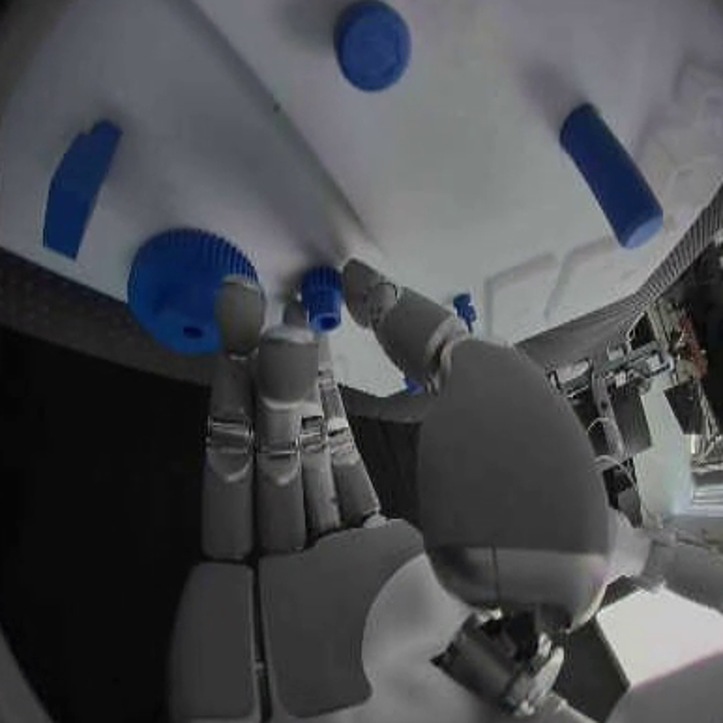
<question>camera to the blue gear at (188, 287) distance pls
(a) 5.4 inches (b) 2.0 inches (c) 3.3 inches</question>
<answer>(c) 3.3 inches</answer>
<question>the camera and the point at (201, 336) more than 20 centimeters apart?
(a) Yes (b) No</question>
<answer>(b) No</answer>
